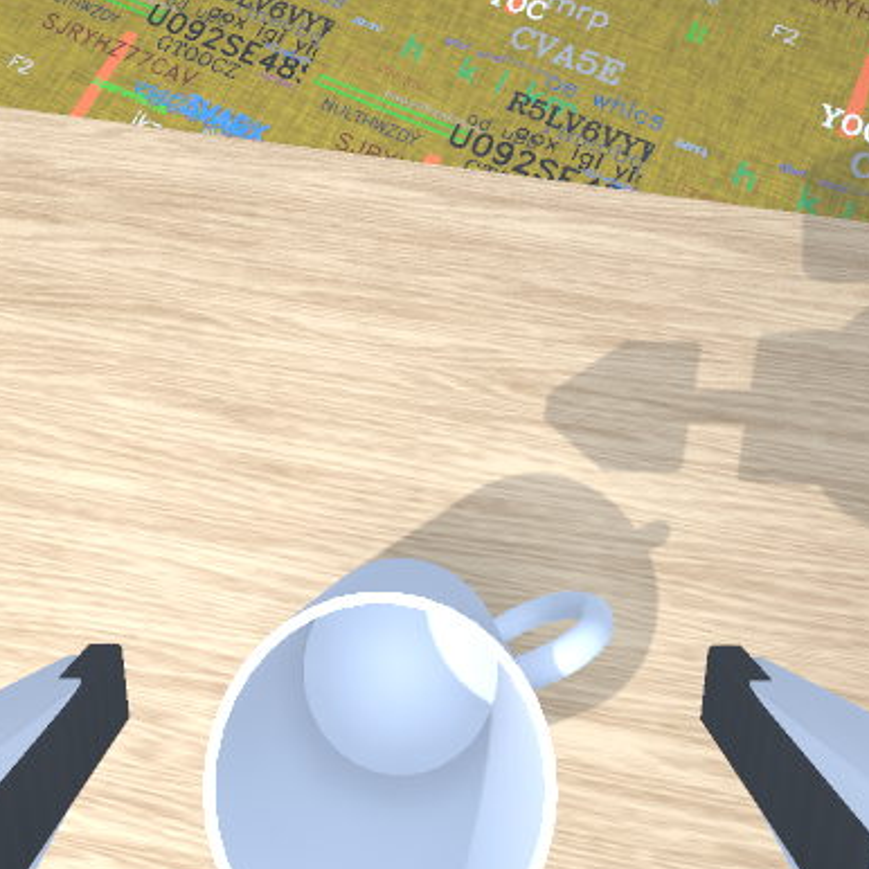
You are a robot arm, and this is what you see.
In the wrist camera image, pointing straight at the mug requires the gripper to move down.
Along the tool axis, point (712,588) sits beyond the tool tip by 15.6 cm.
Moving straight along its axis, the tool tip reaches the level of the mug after 12.9 cm.
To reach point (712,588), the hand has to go right.
